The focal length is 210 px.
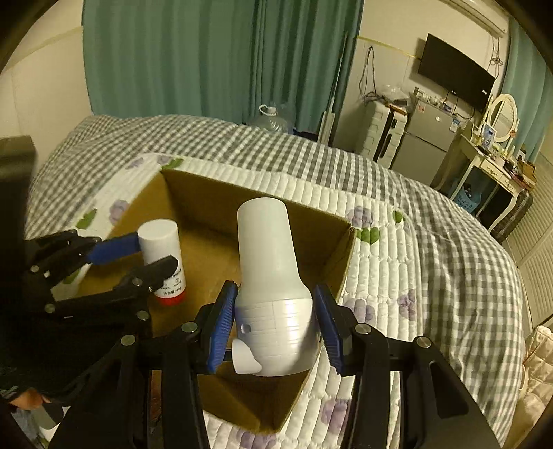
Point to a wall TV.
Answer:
(456, 79)

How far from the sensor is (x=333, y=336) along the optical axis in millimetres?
77

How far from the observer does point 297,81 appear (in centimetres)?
164.8

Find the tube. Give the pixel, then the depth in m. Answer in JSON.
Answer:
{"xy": [163, 255], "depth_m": 0.152}

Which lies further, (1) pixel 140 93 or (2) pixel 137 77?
(1) pixel 140 93

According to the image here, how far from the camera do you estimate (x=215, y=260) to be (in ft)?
0.908

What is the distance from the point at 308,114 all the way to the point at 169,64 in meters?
1.410

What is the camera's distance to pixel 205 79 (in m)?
1.153

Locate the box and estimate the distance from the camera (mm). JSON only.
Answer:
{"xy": [211, 196], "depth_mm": 227}

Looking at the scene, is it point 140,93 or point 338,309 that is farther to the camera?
point 140,93

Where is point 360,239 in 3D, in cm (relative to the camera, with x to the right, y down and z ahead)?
(12.4, 1.1, 29.8)

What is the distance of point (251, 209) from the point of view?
0.124 metres

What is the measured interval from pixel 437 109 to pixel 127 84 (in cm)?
196.0

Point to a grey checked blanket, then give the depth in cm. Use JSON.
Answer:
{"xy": [432, 248], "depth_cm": 26.0}

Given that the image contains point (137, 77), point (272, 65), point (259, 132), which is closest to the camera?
point (259, 132)

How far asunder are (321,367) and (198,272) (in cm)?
19.4

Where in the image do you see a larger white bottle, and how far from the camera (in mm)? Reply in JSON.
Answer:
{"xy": [268, 269], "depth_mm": 106}

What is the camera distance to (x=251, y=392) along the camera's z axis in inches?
7.51

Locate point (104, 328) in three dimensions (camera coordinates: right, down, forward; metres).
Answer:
(-0.090, 0.051, 0.076)

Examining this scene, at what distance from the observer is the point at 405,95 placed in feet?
3.680

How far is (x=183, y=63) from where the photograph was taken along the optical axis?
2.924ft

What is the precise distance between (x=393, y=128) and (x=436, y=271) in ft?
4.766
